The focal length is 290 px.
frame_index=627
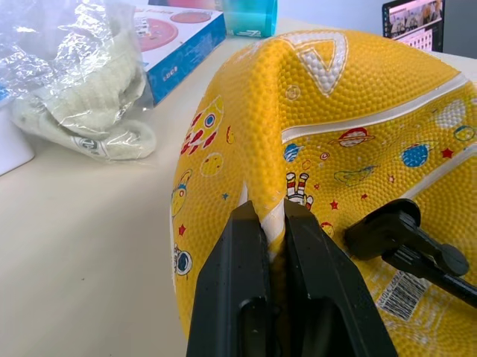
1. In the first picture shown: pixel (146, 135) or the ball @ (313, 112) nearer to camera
The ball @ (313, 112).
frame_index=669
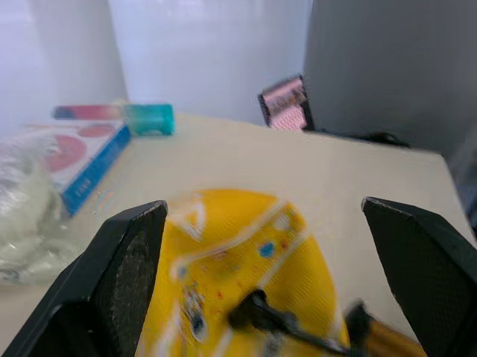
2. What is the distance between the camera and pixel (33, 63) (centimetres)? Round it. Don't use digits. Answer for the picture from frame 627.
Twenty-three centimetres.
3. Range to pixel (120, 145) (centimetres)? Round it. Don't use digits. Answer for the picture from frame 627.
Twenty-seven centimetres.
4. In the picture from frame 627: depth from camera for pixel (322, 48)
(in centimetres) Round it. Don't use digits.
Ten centimetres.
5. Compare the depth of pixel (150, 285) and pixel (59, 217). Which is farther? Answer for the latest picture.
Pixel (59, 217).
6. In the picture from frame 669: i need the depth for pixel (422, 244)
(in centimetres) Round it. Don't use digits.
Seven centimetres.
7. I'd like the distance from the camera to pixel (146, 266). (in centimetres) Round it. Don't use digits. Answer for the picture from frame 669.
Eight centimetres.
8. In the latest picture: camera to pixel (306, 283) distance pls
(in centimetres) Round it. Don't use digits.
Twenty-two centimetres.
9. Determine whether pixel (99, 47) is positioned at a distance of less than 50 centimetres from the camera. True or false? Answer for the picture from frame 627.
True.
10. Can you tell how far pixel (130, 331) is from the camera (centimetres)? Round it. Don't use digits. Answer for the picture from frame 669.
Seven centimetres.
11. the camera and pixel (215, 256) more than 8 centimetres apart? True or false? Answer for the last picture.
True.
